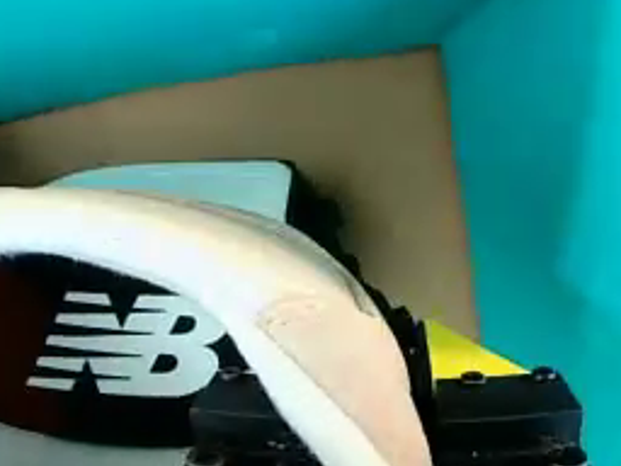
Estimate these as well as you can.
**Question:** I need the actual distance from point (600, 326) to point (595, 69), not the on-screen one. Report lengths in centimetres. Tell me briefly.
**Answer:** The distance is about 6.7 centimetres.

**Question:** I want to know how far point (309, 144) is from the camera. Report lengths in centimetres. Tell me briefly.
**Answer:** The depth is 20.0 centimetres.

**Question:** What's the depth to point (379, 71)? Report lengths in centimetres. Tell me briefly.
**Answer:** About 19.7 centimetres.

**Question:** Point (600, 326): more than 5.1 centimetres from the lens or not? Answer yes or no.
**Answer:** yes

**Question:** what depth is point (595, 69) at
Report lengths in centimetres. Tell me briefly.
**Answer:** I'd estimate 9.5 centimetres.

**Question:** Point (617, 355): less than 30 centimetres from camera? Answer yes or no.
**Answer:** yes

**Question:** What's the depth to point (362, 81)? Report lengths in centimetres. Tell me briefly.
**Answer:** 19.7 centimetres or so.

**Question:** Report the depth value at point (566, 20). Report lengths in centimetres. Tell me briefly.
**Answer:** 10.0 centimetres from the camera.

